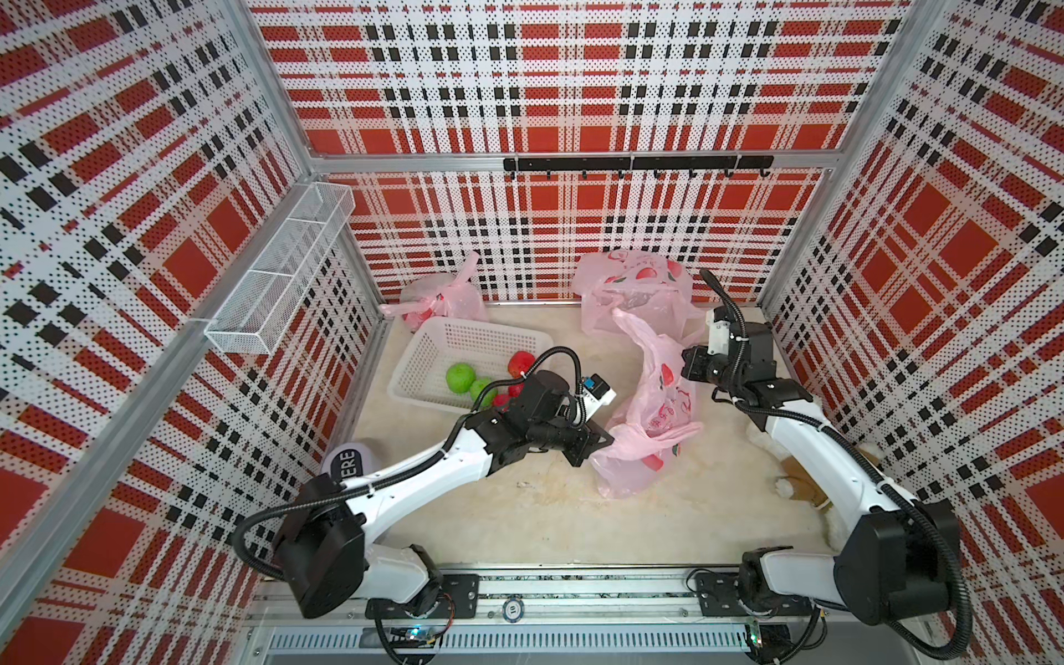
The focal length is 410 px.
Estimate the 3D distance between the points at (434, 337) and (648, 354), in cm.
57.2
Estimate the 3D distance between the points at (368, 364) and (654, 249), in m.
0.866
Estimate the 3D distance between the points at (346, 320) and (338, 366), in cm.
13.0
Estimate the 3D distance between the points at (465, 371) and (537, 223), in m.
0.430
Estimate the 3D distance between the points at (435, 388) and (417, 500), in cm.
59.3
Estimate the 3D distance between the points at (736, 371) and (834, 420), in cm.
54.3
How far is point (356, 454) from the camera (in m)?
0.836
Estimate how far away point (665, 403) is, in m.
0.817
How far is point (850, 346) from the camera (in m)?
0.917
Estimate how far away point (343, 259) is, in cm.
108.8
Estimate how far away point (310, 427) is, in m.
0.930
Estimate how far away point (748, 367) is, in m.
0.630
